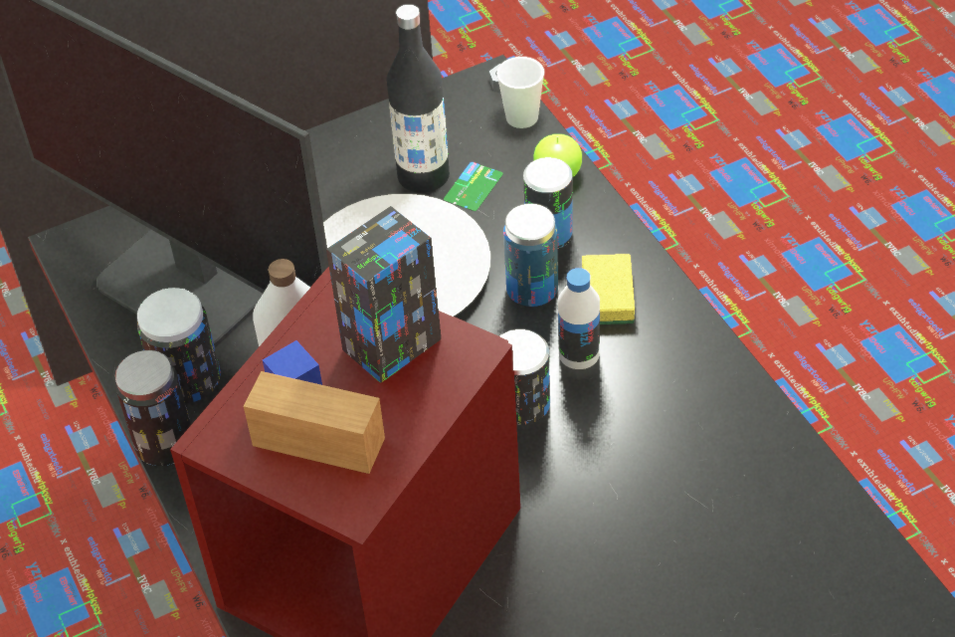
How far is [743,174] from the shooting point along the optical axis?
11.476 ft

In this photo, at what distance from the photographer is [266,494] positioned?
1.852 metres

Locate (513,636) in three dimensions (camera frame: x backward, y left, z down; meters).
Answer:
(-2.089, -0.042, 0.372)

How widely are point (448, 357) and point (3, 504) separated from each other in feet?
4.521

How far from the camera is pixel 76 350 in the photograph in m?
3.189

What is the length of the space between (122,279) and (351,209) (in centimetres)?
33.3

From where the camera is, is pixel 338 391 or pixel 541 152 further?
pixel 541 152

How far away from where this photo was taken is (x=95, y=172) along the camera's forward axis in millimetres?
2427

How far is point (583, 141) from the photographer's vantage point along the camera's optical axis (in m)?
3.579

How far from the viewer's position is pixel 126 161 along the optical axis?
234.8 cm

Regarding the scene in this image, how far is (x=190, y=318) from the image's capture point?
2.251 metres

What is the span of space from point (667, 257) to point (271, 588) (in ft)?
2.406

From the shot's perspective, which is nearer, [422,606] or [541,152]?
[422,606]

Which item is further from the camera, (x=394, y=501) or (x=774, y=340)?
(x=774, y=340)

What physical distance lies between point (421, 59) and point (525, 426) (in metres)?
0.523

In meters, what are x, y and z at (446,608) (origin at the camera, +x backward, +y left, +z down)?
(-2.102, 0.037, 0.341)

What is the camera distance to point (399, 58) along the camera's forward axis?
95.19 inches
